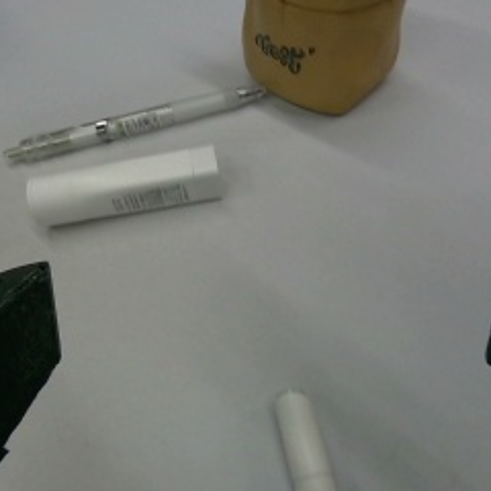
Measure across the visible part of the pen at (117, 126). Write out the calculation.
True span ≈ 15.0 cm
Endpoints: (4, 155), (264, 90)
Span in the image = √((264 − 4)² + (155 − 90)²) = 268 px
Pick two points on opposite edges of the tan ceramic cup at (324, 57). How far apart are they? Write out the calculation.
True span ≈ 7.9 cm
Endpoints: (246, 57), (395, 57)
Span in the image = 395 − 246 = 149 px
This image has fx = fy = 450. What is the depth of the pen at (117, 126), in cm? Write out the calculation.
Distance from the camera = focal length × true span ÷ span in the image = 450 × 15.0 ÷ 268 = 25.2 cm
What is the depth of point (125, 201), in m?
0.207
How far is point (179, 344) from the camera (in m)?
0.175
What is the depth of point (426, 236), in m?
0.192
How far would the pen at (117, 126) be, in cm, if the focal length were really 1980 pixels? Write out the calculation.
Distance from the camera = focal length × true span ÷ span in the image = 1980 × 15.0 ÷ 268 = 110.8 cm
